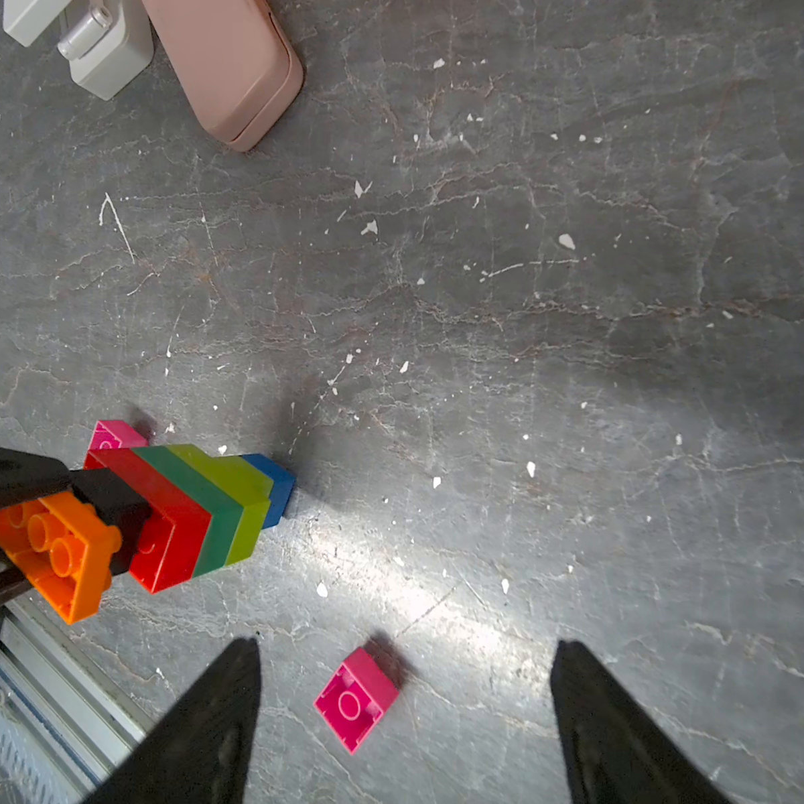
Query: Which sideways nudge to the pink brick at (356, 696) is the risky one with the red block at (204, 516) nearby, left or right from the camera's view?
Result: Left.
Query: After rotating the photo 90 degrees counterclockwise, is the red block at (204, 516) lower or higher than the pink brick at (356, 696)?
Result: Lower.
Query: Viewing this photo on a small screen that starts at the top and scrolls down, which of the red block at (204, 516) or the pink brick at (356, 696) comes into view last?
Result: The pink brick.
